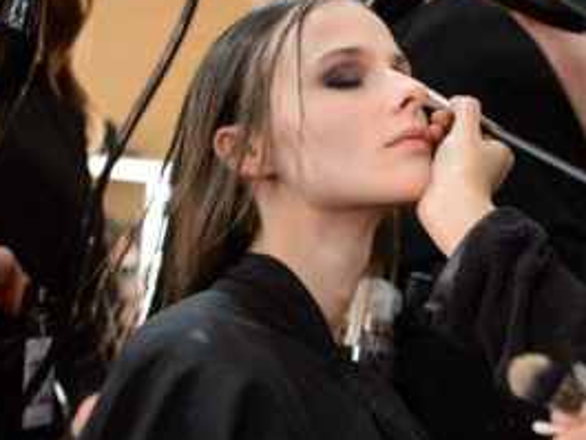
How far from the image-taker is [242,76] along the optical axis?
51.9 inches

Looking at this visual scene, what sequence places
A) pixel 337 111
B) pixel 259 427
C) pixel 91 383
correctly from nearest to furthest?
1. pixel 259 427
2. pixel 337 111
3. pixel 91 383

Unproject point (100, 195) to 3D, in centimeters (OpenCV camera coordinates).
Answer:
(-19, -2, 121)

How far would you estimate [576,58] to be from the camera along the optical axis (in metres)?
1.36

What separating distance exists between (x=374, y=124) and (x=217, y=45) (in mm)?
257

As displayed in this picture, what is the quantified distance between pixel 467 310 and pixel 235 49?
0.56 meters

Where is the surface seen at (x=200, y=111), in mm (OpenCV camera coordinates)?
(-104, -122, 1355)

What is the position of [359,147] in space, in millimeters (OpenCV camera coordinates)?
(68, -74, 1216)

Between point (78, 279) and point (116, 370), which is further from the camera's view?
point (78, 279)

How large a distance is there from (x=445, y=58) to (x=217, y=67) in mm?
257

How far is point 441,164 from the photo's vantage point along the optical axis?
1036 mm

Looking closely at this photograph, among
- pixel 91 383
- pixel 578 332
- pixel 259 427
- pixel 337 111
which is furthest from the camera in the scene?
pixel 91 383

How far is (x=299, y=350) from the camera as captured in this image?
1.20 m

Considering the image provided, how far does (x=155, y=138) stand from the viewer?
217 centimetres

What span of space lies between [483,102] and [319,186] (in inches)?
8.5

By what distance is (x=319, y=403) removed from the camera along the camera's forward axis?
1.16 metres

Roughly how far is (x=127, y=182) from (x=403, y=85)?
2.36 ft

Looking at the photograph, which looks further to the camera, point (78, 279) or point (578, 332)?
point (78, 279)

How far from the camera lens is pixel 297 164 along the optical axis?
1262 millimetres

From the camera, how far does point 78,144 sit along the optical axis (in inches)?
63.1

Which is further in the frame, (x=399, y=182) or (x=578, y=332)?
(x=399, y=182)

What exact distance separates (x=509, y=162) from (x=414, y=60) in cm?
30

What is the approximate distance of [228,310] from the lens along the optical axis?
45.6 inches
